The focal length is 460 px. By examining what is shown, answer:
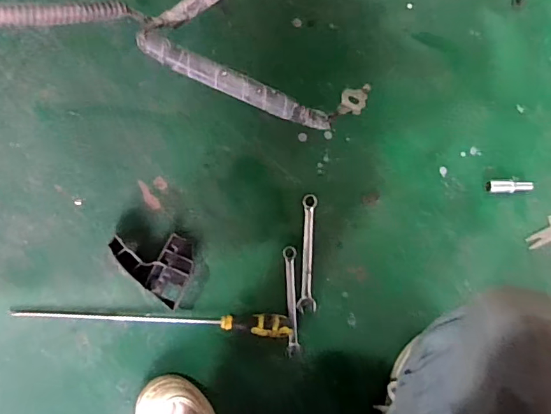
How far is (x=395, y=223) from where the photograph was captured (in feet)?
2.46

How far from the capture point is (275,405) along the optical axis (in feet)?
2.23

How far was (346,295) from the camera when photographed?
2.353ft

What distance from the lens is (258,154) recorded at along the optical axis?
705 millimetres

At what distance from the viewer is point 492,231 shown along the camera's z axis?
780 mm

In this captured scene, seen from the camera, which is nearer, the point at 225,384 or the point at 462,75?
the point at 225,384

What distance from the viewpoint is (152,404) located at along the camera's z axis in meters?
0.61

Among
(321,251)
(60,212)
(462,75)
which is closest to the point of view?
(60,212)

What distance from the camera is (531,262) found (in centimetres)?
78.7

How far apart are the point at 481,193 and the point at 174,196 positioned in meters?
0.51

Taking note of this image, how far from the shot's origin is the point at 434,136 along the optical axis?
78.1 centimetres

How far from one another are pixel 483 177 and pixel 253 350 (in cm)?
47.5

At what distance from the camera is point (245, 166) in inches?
27.59

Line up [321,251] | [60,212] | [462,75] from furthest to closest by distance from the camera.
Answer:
[462,75], [321,251], [60,212]

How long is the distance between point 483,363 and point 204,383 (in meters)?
0.44

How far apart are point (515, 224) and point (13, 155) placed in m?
0.80

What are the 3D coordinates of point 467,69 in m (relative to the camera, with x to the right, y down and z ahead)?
(0.327, -0.234, 0.800)

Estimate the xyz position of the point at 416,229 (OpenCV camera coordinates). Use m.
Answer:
(0.228, 0.036, 0.759)

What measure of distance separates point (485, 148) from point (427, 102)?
12.7 centimetres

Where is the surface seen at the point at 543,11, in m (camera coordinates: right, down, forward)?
(0.479, -0.351, 0.845)

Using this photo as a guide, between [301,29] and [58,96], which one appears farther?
[301,29]

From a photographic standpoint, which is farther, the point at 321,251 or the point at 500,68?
the point at 500,68

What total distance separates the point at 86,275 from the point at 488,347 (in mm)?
526
